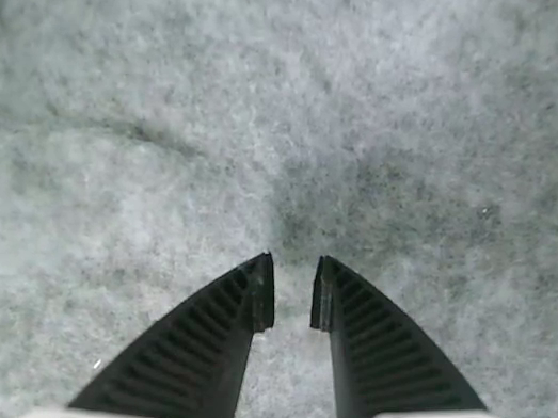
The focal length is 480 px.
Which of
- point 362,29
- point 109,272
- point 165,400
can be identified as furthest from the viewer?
point 109,272

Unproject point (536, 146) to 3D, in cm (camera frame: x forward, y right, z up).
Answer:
(11.9, 6.5, 1.6)

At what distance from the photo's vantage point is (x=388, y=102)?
120 mm

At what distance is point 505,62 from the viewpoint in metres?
0.115

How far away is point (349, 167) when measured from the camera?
0.409 ft

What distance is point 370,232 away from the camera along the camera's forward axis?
0.421 ft

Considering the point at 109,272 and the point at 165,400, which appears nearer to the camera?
the point at 165,400

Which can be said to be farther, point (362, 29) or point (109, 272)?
point (109, 272)

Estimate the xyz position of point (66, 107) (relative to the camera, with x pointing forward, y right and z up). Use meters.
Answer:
(0.127, -0.054, 0.026)

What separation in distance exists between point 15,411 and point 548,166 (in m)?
0.169

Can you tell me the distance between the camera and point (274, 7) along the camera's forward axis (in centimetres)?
11.6

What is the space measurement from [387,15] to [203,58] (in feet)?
0.153

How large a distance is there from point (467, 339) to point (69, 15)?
13.5 cm

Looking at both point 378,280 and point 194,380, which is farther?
point 378,280

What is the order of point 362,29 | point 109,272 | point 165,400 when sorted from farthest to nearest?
point 109,272, point 362,29, point 165,400

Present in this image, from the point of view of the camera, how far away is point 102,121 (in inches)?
5.01

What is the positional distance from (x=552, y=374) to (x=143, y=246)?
12.0 centimetres

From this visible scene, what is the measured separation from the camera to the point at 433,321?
0.434ft

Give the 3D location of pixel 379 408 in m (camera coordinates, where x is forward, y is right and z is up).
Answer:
(0.080, 0.017, -0.033)

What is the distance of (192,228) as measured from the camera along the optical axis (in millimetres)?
132

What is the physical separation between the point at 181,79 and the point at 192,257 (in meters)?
0.048

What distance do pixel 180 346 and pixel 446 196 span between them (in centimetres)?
7.5

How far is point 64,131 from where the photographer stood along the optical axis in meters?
0.128
